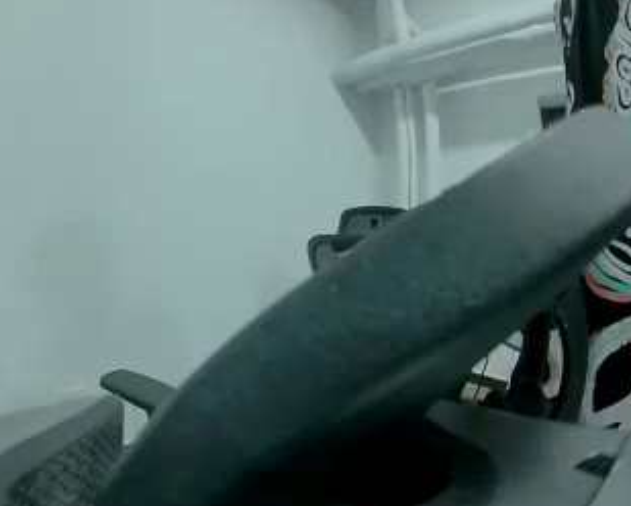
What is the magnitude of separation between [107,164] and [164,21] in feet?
2.357

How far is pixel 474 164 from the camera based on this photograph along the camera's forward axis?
6.409ft

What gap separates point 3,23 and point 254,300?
162.1 centimetres

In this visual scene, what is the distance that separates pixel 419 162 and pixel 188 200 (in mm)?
1482

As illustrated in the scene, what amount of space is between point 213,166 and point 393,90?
1.420 meters

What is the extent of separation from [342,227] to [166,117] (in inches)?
33.81

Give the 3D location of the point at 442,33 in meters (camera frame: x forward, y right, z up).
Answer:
(1.458, 0.734, 1.134)

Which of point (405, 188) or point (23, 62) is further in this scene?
point (405, 188)

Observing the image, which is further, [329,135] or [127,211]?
[329,135]

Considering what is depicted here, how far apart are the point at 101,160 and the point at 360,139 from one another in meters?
1.750

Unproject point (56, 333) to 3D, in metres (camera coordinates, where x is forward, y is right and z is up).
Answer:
(0.818, -0.891, -0.305)

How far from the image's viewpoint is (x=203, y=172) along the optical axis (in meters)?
1.251

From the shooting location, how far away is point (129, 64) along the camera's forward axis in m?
0.942

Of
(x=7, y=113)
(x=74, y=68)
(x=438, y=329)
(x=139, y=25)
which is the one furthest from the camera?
(x=139, y=25)

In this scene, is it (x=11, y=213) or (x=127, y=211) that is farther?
(x=127, y=211)

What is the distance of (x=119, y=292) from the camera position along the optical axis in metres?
0.999

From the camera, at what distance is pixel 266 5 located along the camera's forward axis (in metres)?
1.471

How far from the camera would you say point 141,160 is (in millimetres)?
1031

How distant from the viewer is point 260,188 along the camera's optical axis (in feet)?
4.950

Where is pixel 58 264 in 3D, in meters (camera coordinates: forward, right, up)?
(0.816, -0.870, -0.047)

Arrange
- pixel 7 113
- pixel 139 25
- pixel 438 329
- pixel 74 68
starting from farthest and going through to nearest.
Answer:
pixel 139 25
pixel 74 68
pixel 7 113
pixel 438 329

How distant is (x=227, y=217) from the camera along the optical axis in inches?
53.90

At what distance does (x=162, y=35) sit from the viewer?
3.387ft
